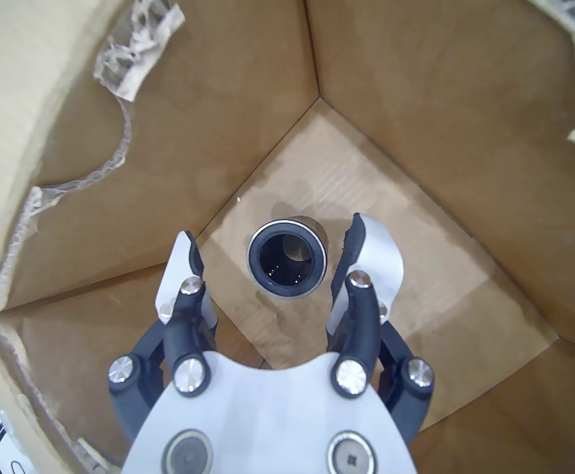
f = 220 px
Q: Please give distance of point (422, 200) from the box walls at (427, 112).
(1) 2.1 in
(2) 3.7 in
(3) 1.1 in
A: 2
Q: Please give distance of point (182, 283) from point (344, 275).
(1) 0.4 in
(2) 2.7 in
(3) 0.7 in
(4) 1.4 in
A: 2
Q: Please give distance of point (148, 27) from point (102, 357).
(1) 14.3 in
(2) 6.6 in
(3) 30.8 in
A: 2
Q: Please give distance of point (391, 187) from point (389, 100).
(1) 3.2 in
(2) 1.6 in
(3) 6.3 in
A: 1
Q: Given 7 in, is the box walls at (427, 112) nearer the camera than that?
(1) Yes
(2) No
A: 1
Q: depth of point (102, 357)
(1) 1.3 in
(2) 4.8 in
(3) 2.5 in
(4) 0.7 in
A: 2
